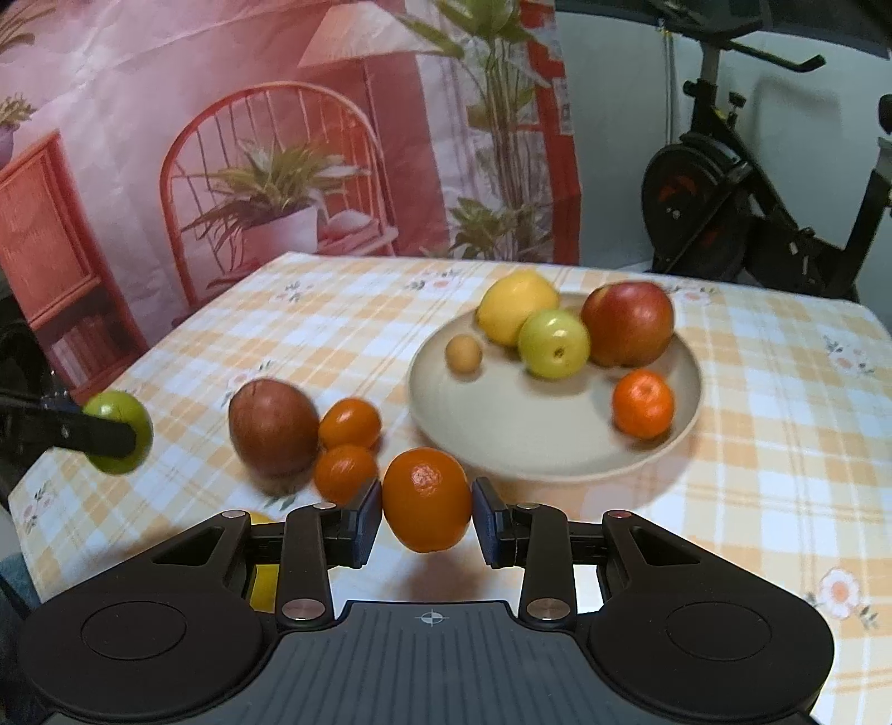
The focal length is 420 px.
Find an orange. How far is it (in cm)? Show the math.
Location: (425, 492)
Edges: (419, 447), (434, 551)
Apparent size = sqrt((434 - 419)**2 + (551 - 447)**2) = 105 px
Real size ~ 3.8 cm
Depth = focal length * real size / apparent size = 420 * 3.8 / 105 = 15.2 cm
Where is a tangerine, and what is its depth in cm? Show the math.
Location: (345, 467)
Edges: (319, 492), (367, 449)
Apparent size = sqrt((367 - 319)**2 + (492 - 449)**2) = 64 px
Real size ~ 3.6 cm
Depth = focal length * real size / apparent size = 420 * 3.6 / 64 = 23.6 cm
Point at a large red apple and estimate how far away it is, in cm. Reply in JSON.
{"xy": [630, 318], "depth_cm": 23.8}
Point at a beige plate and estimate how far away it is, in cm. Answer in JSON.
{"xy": [512, 424], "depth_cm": 25.4}
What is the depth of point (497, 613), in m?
0.053
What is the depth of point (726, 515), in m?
0.171
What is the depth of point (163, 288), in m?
0.614
